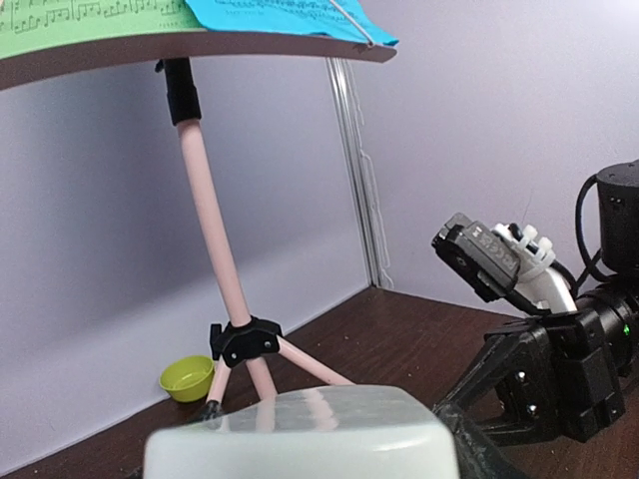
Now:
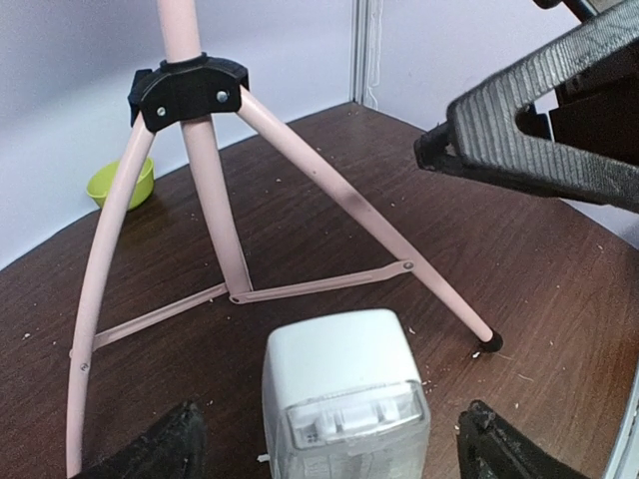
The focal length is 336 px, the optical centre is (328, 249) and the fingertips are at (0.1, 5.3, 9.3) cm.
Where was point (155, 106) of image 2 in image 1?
[230, 352]
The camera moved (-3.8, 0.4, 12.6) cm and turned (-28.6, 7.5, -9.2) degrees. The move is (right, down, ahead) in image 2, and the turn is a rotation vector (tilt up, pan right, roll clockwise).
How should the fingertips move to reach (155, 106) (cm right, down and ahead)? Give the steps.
Same point in image 1: (230, 352)
Lens distortion: too large to triangulate
Depth ≈ 13.7 cm
Right of the camera ≈ -8.3 cm
Down from the camera ≈ -6.9 cm
From the fingertips = (right, down, depth) - fingertips = (-8.3, -6.9, 13.7) - (0.1, 5.3, 9.3) = (-8.4, -12.2, 4.4) cm
Between the fingers? no
